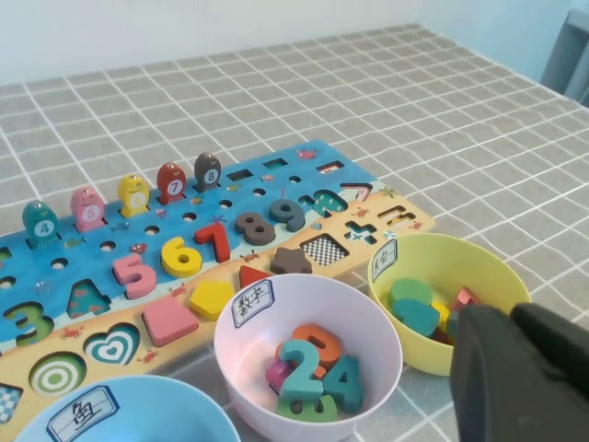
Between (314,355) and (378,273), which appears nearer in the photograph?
(314,355)

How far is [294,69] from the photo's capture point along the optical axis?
831 mm

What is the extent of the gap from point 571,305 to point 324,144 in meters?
0.309

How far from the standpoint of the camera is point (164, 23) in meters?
0.772

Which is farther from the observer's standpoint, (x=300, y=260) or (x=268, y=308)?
(x=300, y=260)

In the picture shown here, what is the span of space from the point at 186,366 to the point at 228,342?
3.8cm

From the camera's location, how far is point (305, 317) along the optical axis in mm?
414

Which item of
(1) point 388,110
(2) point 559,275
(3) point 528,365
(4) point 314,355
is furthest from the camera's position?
(1) point 388,110

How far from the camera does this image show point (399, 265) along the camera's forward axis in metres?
0.459

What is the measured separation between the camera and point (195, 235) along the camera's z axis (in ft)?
1.583

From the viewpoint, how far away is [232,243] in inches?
19.20

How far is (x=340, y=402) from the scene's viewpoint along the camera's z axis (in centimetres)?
36.8

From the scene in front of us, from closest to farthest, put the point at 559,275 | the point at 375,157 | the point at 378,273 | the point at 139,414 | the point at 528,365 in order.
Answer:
the point at 528,365
the point at 139,414
the point at 378,273
the point at 559,275
the point at 375,157

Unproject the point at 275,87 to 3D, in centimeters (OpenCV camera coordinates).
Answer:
(-2.8, -19.2, 77.2)

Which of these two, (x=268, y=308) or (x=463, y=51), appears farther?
(x=463, y=51)

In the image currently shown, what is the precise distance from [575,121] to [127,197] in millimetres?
629

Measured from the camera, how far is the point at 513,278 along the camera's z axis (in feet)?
1.429

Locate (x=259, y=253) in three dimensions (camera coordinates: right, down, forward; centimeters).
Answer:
(-3.2, 2.4, 48.1)

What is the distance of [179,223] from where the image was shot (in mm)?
502

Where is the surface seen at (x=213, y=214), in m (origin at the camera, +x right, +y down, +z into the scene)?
(-0.077, -0.011, 0.518)

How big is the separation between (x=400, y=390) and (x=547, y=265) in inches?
8.74

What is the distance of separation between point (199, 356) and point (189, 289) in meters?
0.063

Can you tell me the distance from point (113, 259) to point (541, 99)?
675 mm
